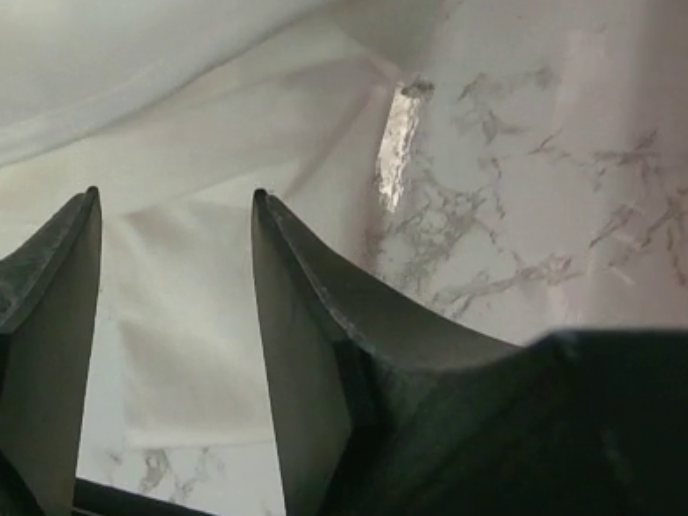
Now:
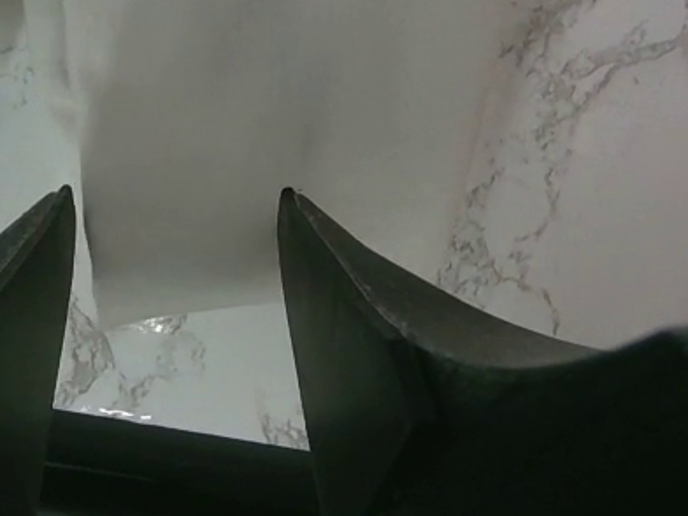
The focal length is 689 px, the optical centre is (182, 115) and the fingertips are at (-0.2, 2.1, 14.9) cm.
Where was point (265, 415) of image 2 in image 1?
[267, 510]
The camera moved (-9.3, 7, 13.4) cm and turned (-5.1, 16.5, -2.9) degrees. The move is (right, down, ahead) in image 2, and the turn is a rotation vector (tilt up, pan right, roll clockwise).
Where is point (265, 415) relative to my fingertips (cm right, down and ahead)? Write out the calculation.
Same point in image 1: (267, 510)
Lens distortion: small
Without the rotation = (267, 510) rotated by (5.1, -16.5, 2.9) degrees = (50, 434)
Shift in x = 50 - 265 = -215 px
Pixels from centre = 50 - 182 = -132 px
Depth = (focal length × move right - pixels from centre × move ahead) / shift = (689 × (-9.3) - (-132) × 13.4) / (-215) = (-6407.7 - (-1768.8)) / (-215) = -4638.9 / (-215) = 21.6 cm
Right of the camera = (x - centre x) × depth / focal length = (265 - 182) × 21.6 / 689 = 2.6 cm
Down from the camera = (y - centre y) × depth / focal length = (415 - 115) × 21.6 / 689 = 9.4 cm
From the fingertips = (right, down, depth) - fingertips = (2.6, 9.4, 21.6) - (-0.2, 2.1, 14.9) = (2.8, 7.3, 6.7) cm
Between the fingers? no
